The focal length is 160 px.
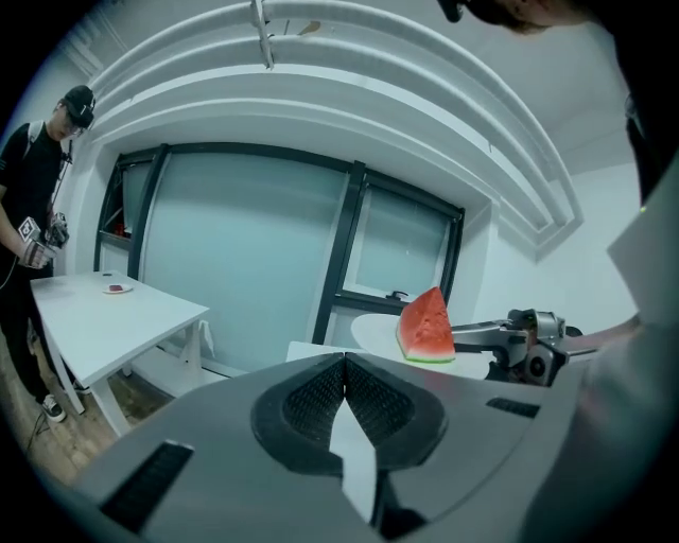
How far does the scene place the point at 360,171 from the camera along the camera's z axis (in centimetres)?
92.2

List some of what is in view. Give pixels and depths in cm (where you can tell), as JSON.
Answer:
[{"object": "watermelon slice", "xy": [427, 327], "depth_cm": 13.9}, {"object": "white plate", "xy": [371, 333]}]

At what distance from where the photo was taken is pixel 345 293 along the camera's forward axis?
1.01 metres

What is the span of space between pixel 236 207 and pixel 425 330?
3.990ft

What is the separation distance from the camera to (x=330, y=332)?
3.548 ft

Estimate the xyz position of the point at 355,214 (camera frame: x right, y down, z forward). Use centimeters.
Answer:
(8.8, -37.2, 98.4)

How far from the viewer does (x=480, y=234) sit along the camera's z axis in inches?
35.26

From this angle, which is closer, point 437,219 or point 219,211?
point 219,211

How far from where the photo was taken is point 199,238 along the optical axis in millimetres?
892

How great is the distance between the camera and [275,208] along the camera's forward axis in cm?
95.5

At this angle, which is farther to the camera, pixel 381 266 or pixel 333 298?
pixel 381 266

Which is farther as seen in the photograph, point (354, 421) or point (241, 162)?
point (241, 162)

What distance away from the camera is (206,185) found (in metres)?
0.86

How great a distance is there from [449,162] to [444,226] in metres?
0.51

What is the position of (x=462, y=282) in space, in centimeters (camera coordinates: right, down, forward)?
(86.5, 7.0, 99.8)

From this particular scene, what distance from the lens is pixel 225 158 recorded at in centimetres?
86.8

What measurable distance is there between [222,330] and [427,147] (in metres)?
1.79

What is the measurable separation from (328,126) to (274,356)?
147.8cm
